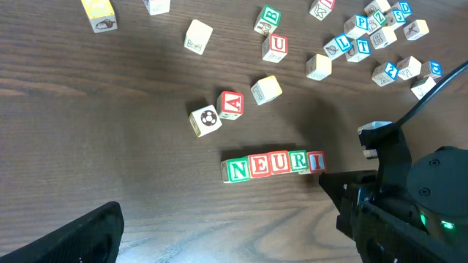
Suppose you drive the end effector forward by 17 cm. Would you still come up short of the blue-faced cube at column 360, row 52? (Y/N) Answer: Y
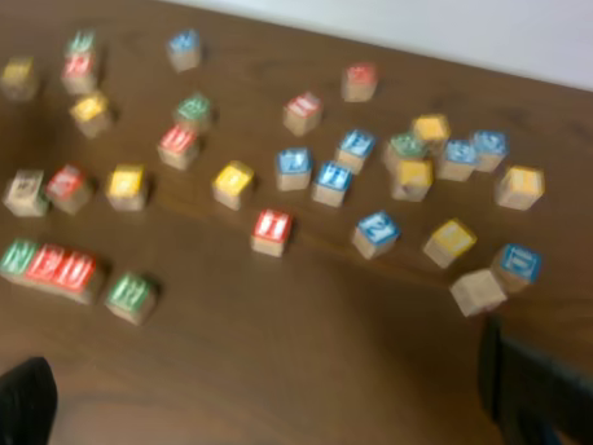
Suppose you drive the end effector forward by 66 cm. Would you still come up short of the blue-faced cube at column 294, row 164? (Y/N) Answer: N
